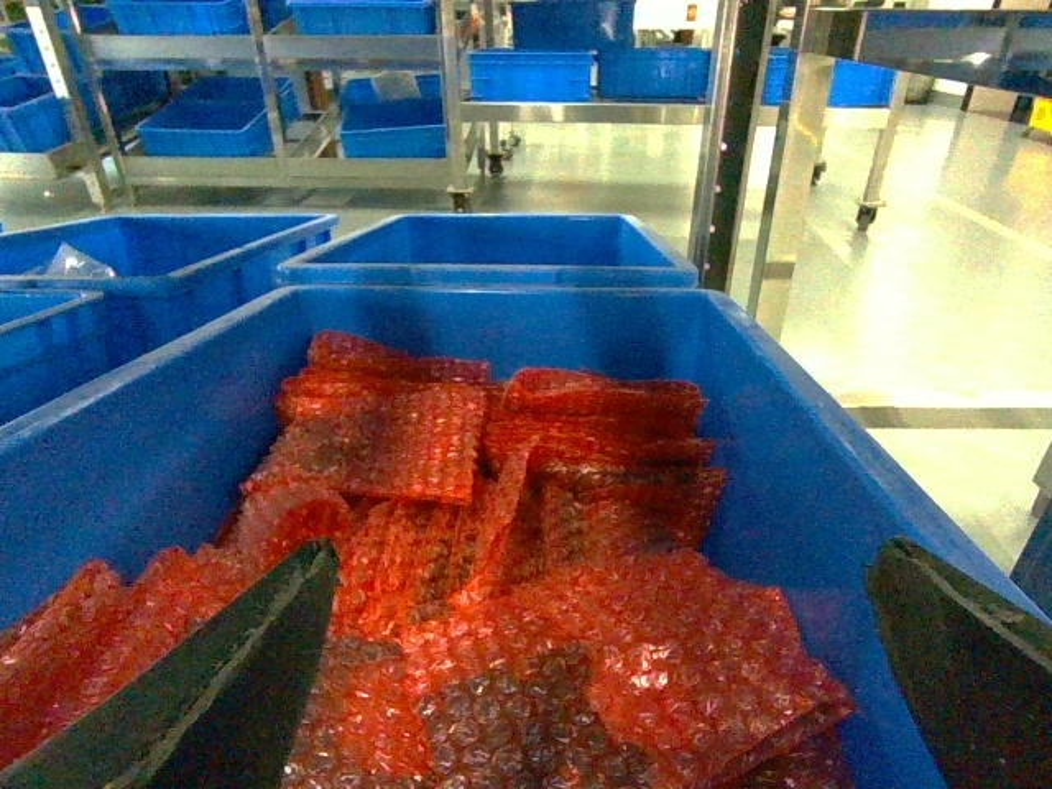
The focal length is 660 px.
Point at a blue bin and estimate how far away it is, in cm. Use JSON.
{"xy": [585, 250], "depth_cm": 97.3}
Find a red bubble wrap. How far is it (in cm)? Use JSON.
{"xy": [396, 447], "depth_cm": 40.4}
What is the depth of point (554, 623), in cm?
26.0
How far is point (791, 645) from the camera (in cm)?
24.2
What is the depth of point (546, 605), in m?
0.27
